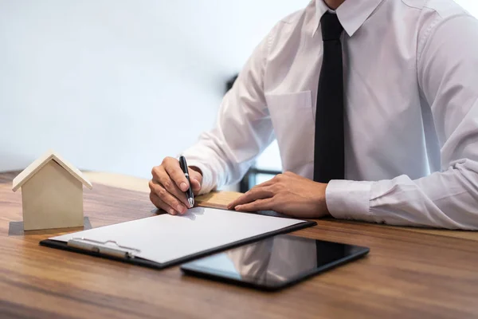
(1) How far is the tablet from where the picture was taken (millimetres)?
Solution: 998mm
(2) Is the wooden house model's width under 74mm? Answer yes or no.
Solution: No
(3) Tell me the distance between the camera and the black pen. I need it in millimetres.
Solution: 1374mm
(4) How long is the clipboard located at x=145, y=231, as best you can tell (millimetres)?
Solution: 330mm
